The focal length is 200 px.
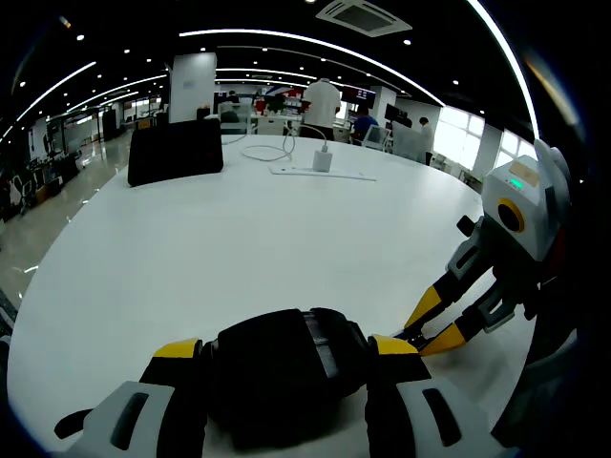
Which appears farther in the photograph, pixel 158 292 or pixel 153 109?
pixel 153 109

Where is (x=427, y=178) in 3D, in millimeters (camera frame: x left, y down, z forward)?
(-646, -311, 811)

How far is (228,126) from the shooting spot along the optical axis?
2.529m

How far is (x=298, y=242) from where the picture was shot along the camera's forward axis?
25.4cm

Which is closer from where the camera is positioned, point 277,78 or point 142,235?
point 142,235

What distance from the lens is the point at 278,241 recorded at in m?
0.249

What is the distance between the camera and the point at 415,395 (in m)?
0.049

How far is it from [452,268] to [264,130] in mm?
3441

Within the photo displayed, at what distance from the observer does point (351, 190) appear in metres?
0.433

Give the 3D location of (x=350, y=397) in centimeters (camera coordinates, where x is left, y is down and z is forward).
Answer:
(-4.1, 11.5, 11.4)

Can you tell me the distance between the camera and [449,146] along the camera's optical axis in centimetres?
395.9

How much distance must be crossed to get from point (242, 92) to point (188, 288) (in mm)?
6678

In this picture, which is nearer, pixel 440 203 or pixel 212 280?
pixel 212 280

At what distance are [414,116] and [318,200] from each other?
6.896 meters

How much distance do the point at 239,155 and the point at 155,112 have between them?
564.5 centimetres

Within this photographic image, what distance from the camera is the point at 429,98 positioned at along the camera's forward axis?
3813mm

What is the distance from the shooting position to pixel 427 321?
156 mm
